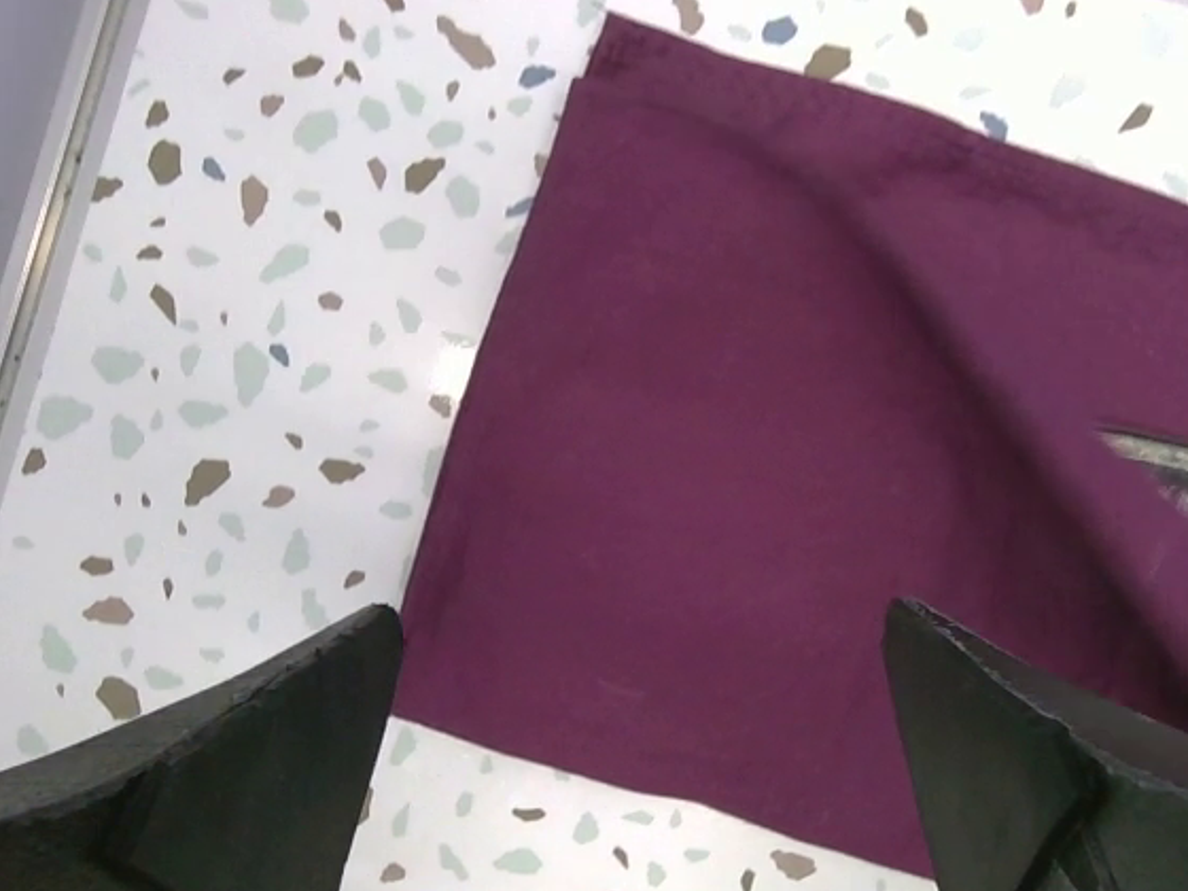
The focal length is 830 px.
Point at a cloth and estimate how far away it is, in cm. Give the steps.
Position in the image: (813, 342)
Edges: (828, 845), (1041, 158)
Size in the image = sqrt((1041 - 828)^2 + (845 - 158)^2) = 719 px
Actual size ≈ 31.9 cm
Depth = focal length * actual size / size in the image = 830 * 31.9 / 719 = 36.8 cm
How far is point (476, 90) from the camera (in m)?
0.359
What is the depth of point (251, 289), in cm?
35.6
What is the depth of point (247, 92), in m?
0.356
